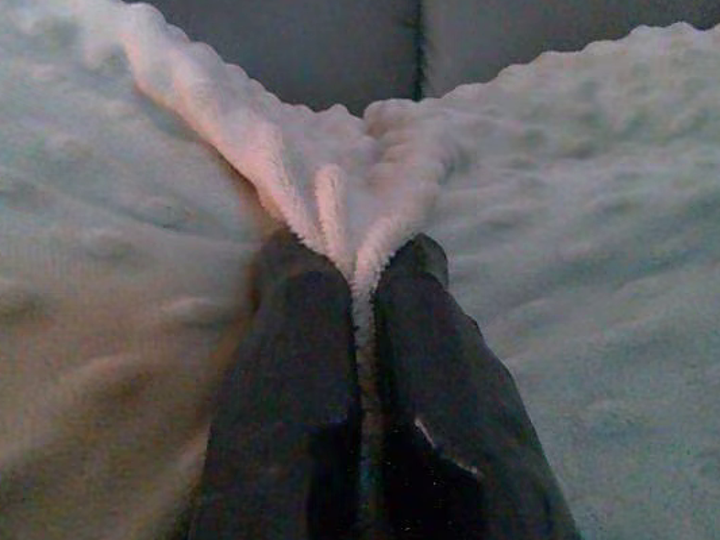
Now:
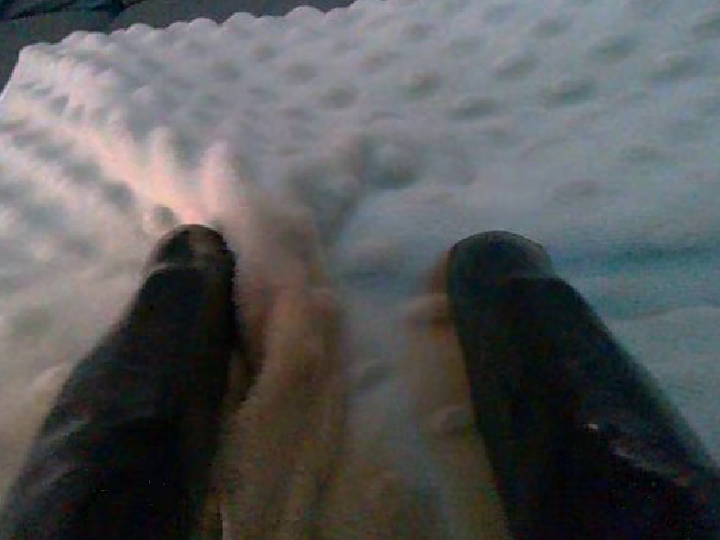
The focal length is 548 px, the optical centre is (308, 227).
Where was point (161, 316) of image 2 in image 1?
on the gripper
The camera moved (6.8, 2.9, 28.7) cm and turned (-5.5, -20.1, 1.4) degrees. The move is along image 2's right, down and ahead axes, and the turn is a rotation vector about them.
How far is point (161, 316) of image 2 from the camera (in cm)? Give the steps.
In image 1: it moves with the camera, so can't triangulate
Depth by eye ≈ 7.0 cm
